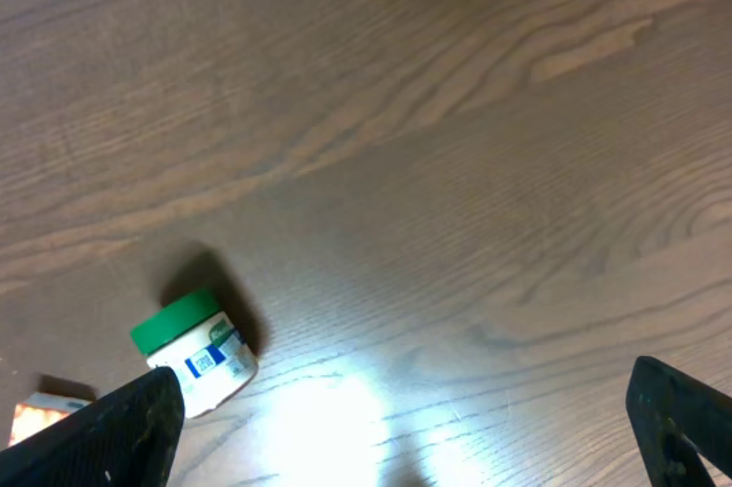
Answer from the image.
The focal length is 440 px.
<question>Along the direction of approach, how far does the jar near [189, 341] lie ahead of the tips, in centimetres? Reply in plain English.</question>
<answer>The gripper's remaining advance to be level with the jar near [189, 341] is 18.9 centimetres.</answer>
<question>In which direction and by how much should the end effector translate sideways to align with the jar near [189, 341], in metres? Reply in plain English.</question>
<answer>To be in line with the jar near [189, 341], the fingertips should slide 0.153 metres left.</answer>
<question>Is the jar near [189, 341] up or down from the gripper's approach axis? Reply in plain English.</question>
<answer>In the gripper frame, pointing straight at the jar near [189, 341] requires the gripper to move down.</answer>
